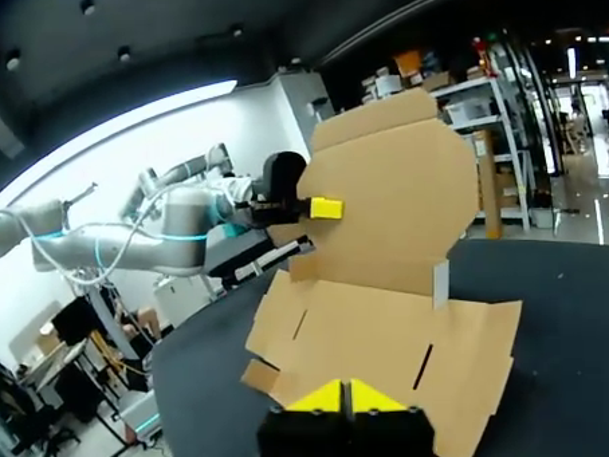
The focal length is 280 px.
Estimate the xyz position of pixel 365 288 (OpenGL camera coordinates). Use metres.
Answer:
(0.073, -0.072, -0.324)

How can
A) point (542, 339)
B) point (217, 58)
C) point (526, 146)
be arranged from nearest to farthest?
point (542, 339), point (526, 146), point (217, 58)

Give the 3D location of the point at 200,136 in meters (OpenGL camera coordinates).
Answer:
(-1.289, 1.160, -3.168)

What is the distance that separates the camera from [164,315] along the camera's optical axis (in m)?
2.724

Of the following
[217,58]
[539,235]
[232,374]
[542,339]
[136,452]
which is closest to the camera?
[542,339]

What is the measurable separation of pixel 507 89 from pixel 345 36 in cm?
210.1

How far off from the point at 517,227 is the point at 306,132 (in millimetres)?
2819

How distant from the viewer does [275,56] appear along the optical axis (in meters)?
3.439

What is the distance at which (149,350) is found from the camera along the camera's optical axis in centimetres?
168.0

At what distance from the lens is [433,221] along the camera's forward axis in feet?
0.819

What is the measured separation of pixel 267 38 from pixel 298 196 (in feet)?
12.880

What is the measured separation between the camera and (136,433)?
114.4 centimetres

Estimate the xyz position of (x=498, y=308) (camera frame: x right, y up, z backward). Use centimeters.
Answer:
(16.0, -6.2, -18.5)

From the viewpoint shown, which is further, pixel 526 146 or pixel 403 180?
pixel 526 146

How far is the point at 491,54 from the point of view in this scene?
170.6 cm

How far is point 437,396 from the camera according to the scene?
184mm

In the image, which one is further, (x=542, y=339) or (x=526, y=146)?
(x=526, y=146)

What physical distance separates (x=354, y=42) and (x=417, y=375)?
12.541 ft

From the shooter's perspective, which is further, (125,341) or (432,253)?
(125,341)

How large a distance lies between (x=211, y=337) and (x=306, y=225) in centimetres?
37.5

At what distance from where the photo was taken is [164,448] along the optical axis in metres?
1.167

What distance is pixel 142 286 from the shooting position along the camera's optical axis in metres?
2.652

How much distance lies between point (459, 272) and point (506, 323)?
293 mm
